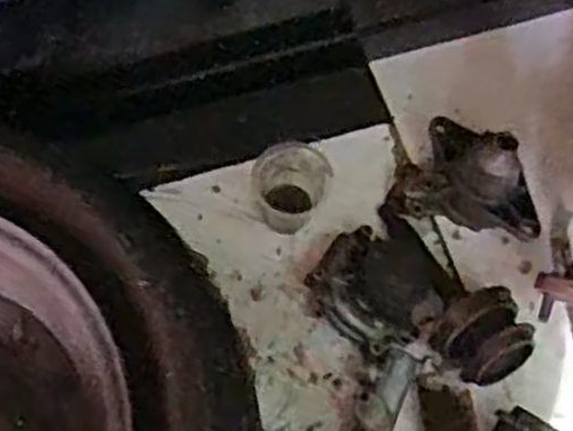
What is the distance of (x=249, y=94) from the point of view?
2.824 ft

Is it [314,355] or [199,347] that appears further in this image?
[314,355]

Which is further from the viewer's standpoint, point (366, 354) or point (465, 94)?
point (465, 94)

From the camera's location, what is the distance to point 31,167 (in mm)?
770

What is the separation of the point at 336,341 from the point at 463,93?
0.282 metres

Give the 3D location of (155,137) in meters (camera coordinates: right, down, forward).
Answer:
(-0.126, -0.075, 0.834)

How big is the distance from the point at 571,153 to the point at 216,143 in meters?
0.343

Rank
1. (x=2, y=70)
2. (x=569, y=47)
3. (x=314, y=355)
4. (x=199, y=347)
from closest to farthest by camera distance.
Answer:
(x=199, y=347) → (x=2, y=70) → (x=314, y=355) → (x=569, y=47)

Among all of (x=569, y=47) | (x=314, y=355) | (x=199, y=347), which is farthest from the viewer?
(x=569, y=47)

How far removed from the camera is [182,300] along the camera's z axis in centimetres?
65.7

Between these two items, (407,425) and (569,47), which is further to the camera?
(569,47)

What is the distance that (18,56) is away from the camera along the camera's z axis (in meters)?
0.719

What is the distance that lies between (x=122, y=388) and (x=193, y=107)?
322 mm

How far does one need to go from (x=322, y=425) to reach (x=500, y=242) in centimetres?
24.0

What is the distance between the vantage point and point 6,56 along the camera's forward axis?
0.710 metres

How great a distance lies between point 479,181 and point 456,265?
0.082 metres

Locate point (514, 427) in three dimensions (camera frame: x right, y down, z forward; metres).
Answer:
(0.187, 0.174, 0.739)

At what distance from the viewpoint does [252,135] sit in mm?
876

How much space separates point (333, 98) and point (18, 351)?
1.279 ft

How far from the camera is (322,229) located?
838mm

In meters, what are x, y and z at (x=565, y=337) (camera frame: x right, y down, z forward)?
(0.248, 0.108, 0.801)

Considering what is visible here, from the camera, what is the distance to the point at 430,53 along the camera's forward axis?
0.907 metres

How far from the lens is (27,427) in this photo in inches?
27.92
